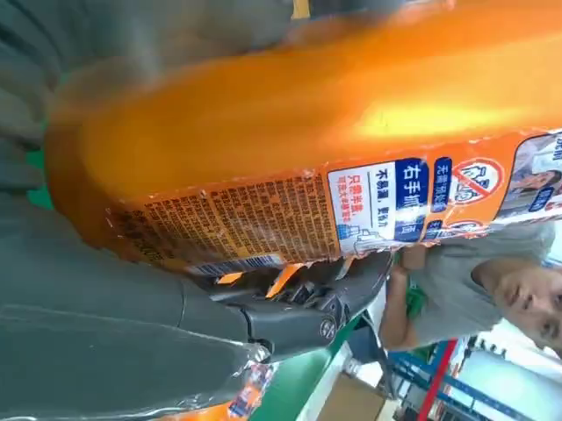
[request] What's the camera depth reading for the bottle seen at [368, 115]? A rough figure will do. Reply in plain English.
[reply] Maybe 9 centimeters.
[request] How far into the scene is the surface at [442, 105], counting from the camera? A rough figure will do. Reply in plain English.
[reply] Close to 9 centimeters.
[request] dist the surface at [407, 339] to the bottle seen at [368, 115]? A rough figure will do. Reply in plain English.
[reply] approx 99 centimeters
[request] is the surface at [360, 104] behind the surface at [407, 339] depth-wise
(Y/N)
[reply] N
